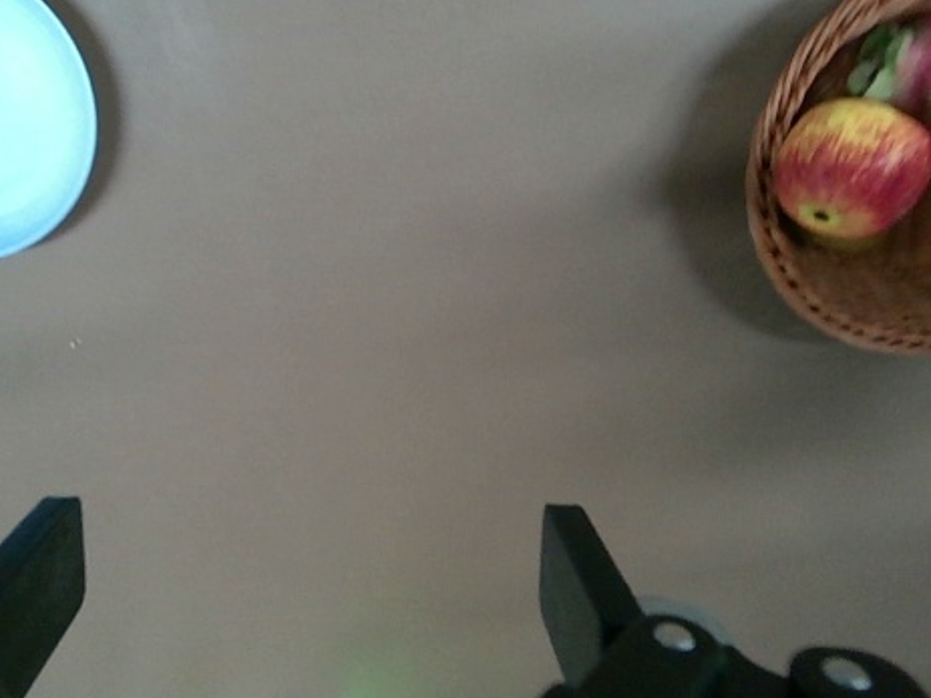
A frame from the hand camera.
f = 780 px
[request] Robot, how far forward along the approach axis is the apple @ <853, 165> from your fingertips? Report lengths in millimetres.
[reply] 244
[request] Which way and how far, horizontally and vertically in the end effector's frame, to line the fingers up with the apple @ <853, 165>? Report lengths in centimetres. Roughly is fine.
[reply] right by 26; up by 9
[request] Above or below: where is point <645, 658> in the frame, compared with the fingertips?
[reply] below
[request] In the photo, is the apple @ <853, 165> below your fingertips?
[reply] no
